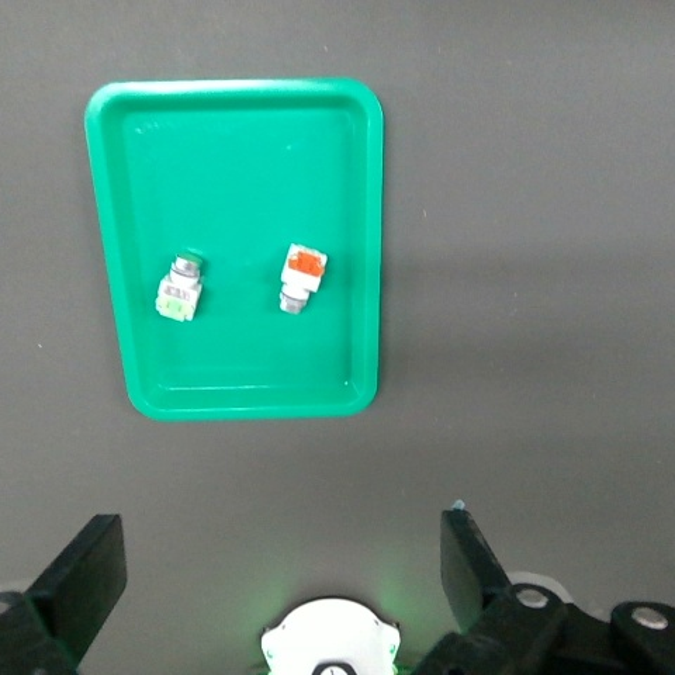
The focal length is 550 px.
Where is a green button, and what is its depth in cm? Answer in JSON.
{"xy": [180, 287], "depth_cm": 53.7}
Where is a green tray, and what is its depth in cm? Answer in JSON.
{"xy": [245, 183], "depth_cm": 52.5}
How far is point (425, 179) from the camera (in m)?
0.527
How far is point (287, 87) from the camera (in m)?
0.478
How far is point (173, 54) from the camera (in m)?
0.485
